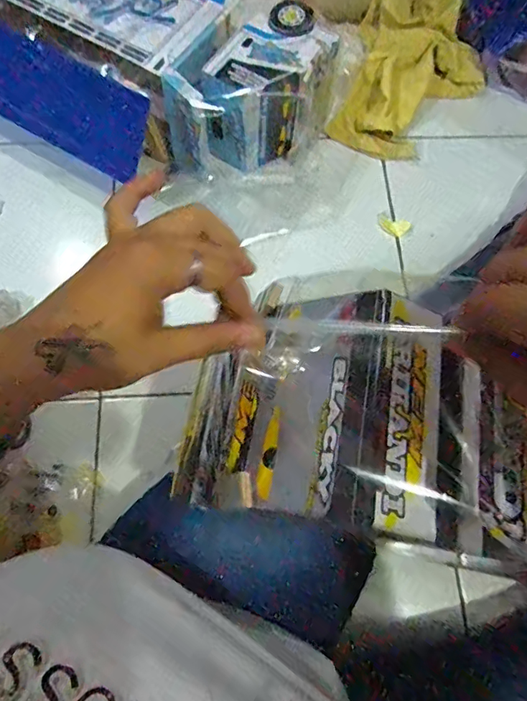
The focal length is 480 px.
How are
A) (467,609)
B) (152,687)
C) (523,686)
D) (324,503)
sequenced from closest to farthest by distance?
(152,687) → (324,503) → (523,686) → (467,609)

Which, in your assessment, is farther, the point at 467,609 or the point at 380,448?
the point at 467,609

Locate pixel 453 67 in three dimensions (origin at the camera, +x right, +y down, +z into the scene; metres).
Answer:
(0.298, -0.446, 0.761)

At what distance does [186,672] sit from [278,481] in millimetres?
107

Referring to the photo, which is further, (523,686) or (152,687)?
(523,686)

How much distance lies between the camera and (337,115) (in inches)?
28.96

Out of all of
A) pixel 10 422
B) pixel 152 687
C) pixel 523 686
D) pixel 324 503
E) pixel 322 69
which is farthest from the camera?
pixel 322 69

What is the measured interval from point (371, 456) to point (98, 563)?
0.500 ft

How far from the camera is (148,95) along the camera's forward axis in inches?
22.38

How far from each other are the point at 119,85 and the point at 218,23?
0.495 ft

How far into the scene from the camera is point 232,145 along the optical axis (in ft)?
2.10

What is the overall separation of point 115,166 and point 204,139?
0.394 feet

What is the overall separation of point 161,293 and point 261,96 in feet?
1.58

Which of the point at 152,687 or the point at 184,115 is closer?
the point at 152,687

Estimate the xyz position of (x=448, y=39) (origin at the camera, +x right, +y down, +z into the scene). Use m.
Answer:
(0.290, -0.488, 0.761)

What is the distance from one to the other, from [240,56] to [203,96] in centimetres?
7.7

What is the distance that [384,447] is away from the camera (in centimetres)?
25.8

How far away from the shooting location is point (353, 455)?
257 mm

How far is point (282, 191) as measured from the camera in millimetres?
684

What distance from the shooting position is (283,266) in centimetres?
66.7

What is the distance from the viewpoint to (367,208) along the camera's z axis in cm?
71.1

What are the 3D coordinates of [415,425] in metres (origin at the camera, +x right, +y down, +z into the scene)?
(0.086, 0.043, 0.273)

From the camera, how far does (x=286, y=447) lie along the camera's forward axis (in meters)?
0.28
